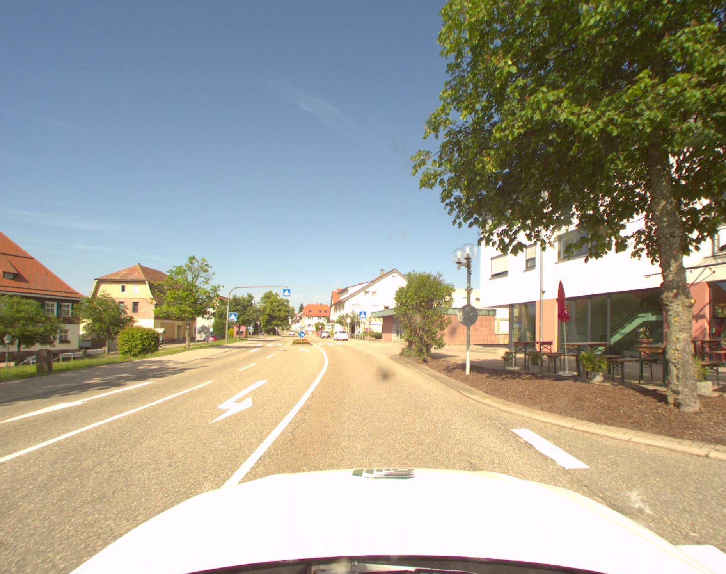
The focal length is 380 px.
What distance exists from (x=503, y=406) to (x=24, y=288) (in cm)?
6218

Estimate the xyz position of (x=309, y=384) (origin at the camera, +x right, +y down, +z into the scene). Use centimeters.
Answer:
(-141, 259, 1002)

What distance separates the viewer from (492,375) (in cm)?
970

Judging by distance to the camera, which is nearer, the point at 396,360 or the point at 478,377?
the point at 478,377

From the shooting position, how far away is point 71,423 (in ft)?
20.2

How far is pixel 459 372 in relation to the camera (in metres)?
11.1

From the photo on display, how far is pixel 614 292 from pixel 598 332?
27.4ft

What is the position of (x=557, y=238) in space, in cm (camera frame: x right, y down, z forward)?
(459, -110, 883)

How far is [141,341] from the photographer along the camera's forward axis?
86.8ft

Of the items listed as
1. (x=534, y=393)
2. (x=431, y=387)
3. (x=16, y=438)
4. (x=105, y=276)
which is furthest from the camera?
(x=105, y=276)

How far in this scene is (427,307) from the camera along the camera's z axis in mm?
15204

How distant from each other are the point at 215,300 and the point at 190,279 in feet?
7.47

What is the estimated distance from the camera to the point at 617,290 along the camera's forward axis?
1384 cm

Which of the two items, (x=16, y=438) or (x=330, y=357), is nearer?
(x=16, y=438)

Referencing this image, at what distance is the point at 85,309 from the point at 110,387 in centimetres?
5255

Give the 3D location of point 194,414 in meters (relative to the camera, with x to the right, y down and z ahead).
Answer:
(-2.92, 2.21, 6.54)

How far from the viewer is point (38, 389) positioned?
31.6 feet

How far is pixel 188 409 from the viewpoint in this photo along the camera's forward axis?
274 inches

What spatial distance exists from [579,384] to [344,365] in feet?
30.7

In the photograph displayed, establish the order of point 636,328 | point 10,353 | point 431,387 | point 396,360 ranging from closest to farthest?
point 431,387 < point 396,360 < point 636,328 < point 10,353

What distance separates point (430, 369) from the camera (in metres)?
12.7

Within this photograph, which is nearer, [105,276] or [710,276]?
[710,276]

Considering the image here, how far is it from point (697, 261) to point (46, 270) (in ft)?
226
